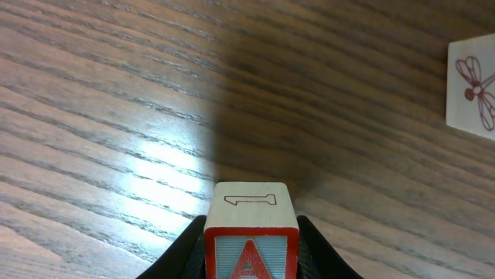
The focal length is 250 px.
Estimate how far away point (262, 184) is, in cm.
10.2
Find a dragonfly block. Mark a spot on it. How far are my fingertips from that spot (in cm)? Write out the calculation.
Where the fingertips would meet: at (247, 228), depth: about 9.5 cm
Dragonfly block: at (473, 80), depth: about 8.1 cm
Forward = object depth - fingertip depth = 8.1 - 9.5 = -1.4 cm
Right of the fingertips: about 7.4 cm
Down from the fingertips: about -5.3 cm
Total distance = sqrt(forward^2 + right^2 + down^2) = sqrt((-1.4)^2 + 7.4^2 + (-5.3)^2) = 9.2 cm
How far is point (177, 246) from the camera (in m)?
0.069
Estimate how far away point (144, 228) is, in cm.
11.2
